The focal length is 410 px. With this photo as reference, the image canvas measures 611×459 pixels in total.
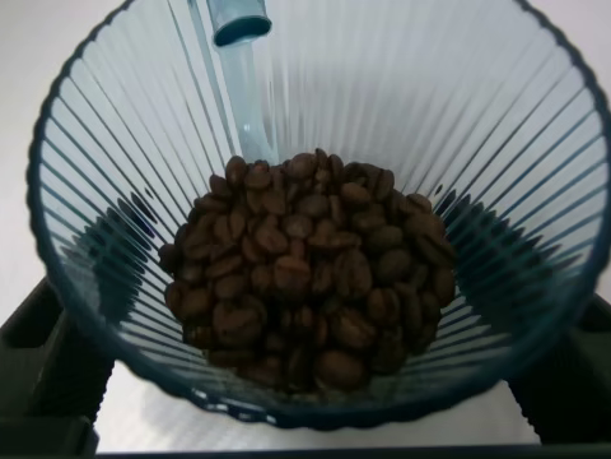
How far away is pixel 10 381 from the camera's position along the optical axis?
6.4 cm

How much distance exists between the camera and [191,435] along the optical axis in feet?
0.446

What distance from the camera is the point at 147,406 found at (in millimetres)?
139

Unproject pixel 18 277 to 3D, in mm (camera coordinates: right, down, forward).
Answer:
(-119, 20, 157)

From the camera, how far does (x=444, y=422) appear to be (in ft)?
0.460

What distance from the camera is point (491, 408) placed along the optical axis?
143 mm

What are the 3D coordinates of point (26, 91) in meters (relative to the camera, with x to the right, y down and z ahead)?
(-0.148, -0.073, 0.201)

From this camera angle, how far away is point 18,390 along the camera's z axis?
63 mm

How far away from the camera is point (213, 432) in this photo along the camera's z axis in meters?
0.137

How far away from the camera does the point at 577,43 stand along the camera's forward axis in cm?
22.0

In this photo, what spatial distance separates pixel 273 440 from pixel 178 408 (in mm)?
34

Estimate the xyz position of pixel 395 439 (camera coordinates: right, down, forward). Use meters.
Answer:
(0.029, 0.068, 0.137)

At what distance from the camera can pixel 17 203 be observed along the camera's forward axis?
0.172 m
